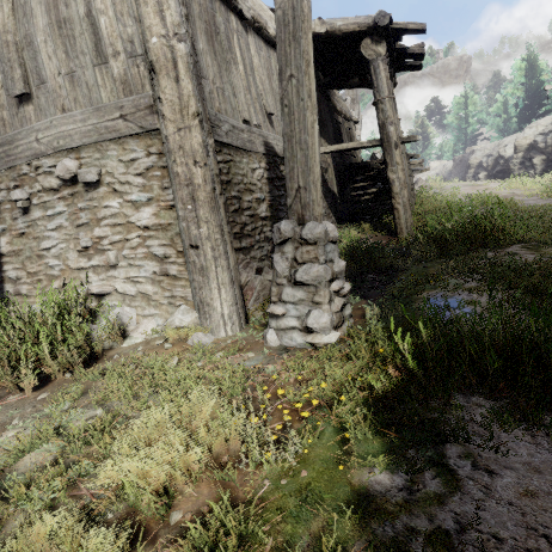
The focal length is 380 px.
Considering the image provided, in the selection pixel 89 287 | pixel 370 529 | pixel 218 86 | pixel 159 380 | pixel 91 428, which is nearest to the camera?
pixel 370 529

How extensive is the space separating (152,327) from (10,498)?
242 cm

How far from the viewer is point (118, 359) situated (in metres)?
4.28

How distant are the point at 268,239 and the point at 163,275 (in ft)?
7.36

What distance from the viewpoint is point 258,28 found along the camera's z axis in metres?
7.28

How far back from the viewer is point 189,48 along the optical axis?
14.1 feet

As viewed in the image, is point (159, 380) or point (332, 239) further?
point (332, 239)

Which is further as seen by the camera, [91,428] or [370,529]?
[91,428]

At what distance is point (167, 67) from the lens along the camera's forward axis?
4.18 metres

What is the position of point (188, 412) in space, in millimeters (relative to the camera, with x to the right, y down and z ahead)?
(-621, 981, 2871)

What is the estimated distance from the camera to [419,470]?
2.02m

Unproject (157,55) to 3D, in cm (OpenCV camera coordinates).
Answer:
(-129, -243, 421)

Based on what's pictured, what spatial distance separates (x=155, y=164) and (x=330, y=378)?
3.22 meters

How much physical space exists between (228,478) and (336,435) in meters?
0.71

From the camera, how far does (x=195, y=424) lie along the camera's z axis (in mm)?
2753

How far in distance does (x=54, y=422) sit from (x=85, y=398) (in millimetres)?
402

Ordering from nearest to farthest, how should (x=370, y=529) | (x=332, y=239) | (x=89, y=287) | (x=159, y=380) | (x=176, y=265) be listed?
(x=370, y=529), (x=159, y=380), (x=332, y=239), (x=176, y=265), (x=89, y=287)

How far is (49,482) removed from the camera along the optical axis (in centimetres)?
246

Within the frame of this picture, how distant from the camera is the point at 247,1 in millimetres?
6757

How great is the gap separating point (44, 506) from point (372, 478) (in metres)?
1.75

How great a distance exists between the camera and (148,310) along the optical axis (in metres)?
4.84

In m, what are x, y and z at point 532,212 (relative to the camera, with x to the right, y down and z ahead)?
(6.70, -1.67, 9.41)

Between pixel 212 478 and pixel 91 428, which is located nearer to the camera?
pixel 212 478
